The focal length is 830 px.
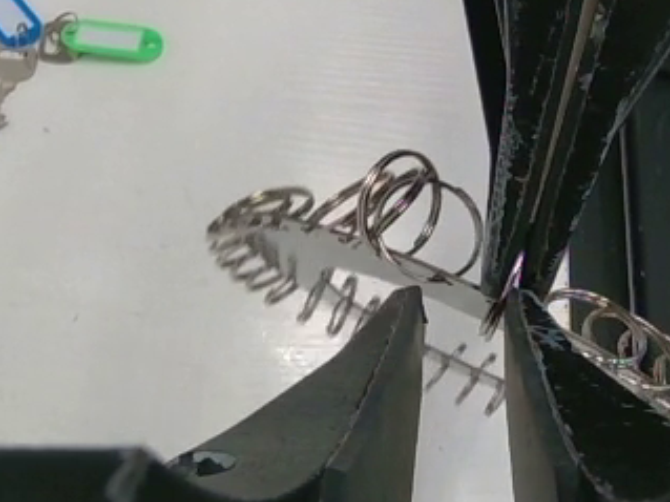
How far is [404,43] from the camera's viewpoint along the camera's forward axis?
44.7 centimetres

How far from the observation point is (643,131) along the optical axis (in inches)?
16.80

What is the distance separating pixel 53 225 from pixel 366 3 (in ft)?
0.65

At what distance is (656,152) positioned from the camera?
42.2 centimetres

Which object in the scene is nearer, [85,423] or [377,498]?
[377,498]

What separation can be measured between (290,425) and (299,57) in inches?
14.69

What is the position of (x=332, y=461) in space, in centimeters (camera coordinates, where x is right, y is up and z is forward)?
(0.0, -2.0, 8.1)

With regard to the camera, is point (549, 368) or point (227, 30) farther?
point (227, 30)

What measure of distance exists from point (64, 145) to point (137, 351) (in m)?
0.11

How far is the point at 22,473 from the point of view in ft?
0.12

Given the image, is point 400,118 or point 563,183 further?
point 400,118

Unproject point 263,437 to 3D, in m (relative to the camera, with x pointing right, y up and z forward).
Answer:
(-0.007, -0.019, 0.086)

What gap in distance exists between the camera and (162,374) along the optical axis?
1.244ft

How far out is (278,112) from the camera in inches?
16.90

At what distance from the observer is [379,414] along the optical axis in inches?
4.22

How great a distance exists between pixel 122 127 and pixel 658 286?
0.28 m

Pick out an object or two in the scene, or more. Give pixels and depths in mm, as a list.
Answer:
- green tag [112,36]: 441 mm

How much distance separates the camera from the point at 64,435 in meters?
0.37
